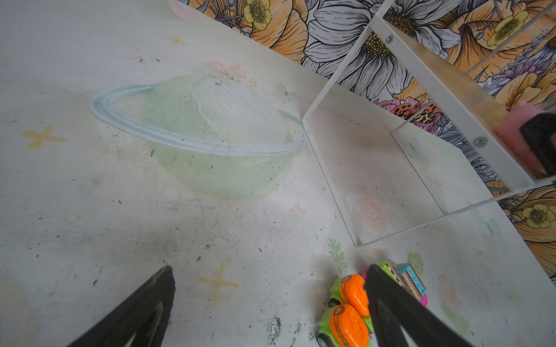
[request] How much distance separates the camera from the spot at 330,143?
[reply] Approx. 34.5 centimeters.
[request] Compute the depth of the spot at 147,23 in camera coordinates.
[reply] Approx. 29.0 centimeters.
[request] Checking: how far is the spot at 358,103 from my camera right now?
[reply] Approx. 48.9 centimeters.
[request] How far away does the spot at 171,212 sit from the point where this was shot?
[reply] Approx. 17.5 centimeters.
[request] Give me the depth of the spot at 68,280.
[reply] Approx. 12.7 centimeters.
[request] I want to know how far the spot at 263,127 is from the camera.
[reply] Approx. 28.7 centimeters.
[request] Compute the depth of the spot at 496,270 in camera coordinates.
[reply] Approx. 37.7 centimeters.
